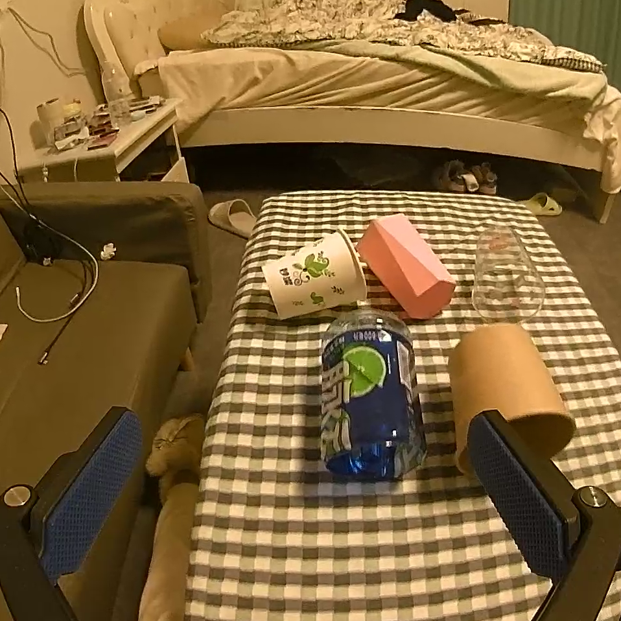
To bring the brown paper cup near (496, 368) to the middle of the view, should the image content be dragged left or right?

left

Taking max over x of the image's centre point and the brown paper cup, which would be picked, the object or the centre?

the object

